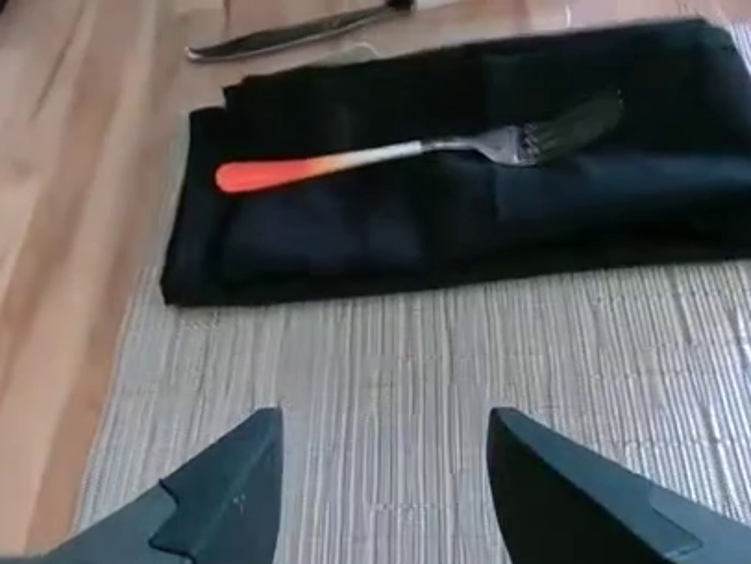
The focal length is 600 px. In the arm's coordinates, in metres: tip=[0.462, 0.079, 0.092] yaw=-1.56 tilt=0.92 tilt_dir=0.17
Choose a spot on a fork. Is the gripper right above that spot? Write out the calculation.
Fork: pixel (413, 152)
Where the gripper would land: (432, 549)
Gap right in the image ≈ 0.006 m (measured in the arm's xy plane; from this camera angle, the point appears left of the landing spot)
Gap up in the image ≈ 0.160 m
Image right, in the arm's axes = (cos(yaw), sin(yaw)) = (cos(-1.56), sin(-1.56)) = (0.011, -1.000)
Image up, in the arm's axes = (-sin(yaw), cos(yaw)) = (1.000, 0.011)
Move = gap right × image right + gap up × image up = 0.006 × (0.011, -1.000) + 0.160 × (1.000, 0.011) = (0.160, -0.004) m
Target = tip + move = (0.462, 0.079) + (0.160, -0.004) = (0.622, 0.075) m
Distance to move = √(0.160² + (-0.004)²) = 0.160 m
Lined up (within 0.02 m)? 0.160 ≥ 0.02, so no
